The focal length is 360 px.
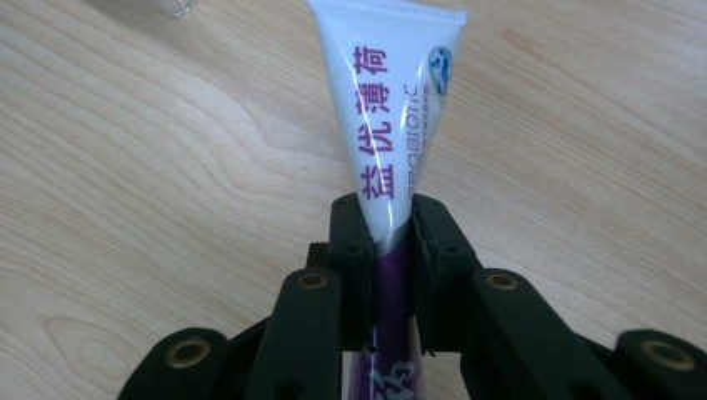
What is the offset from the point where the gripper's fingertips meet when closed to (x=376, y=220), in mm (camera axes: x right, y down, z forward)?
(-3, -2, -27)

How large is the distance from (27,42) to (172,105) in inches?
3.40

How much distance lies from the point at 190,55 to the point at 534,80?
172 mm

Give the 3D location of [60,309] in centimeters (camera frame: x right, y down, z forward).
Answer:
(-13.2, 5.0, 16.3)

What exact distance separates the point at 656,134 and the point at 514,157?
69 mm

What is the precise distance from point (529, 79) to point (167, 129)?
7.04 inches

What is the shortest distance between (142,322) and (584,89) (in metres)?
0.234

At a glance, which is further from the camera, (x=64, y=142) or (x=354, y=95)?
(x=64, y=142)

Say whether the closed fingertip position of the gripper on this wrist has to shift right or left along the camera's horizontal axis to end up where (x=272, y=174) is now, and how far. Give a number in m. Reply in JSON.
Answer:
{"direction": "left", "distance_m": 0.047}

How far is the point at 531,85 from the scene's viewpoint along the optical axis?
176 millimetres

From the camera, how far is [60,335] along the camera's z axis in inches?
6.34

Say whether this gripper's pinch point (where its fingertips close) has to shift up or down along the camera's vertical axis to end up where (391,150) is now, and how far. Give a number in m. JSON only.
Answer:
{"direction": "up", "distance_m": 0.018}

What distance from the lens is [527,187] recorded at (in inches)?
6.59

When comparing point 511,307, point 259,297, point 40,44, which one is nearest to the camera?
point 511,307

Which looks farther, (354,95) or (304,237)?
(304,237)

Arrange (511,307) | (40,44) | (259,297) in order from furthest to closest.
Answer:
(40,44) > (259,297) > (511,307)

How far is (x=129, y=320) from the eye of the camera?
161 mm

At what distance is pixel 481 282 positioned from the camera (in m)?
0.070

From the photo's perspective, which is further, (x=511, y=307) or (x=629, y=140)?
(x=629, y=140)

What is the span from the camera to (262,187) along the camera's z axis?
6.71 inches

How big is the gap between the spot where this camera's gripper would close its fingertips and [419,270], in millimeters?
30

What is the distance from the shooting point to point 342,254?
75 millimetres

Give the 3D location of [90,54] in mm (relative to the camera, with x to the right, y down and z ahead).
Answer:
(-134, -75, 185)

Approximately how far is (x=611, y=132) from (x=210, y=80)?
196 millimetres

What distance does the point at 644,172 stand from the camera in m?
0.167

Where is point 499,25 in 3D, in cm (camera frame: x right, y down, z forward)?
(7.4, -8.8, 18.2)

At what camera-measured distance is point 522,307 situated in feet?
0.205
